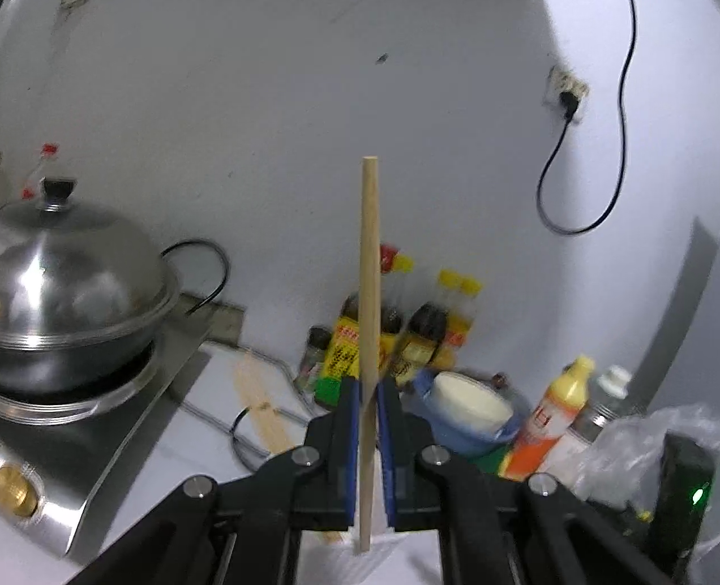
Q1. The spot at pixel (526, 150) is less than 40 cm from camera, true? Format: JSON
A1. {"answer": false}

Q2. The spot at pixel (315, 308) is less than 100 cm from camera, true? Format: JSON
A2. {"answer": true}

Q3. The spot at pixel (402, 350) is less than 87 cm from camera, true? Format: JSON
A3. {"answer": true}

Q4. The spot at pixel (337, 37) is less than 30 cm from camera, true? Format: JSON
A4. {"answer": false}

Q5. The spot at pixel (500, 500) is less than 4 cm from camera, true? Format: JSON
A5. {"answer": false}

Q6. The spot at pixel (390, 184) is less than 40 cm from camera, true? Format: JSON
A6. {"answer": false}

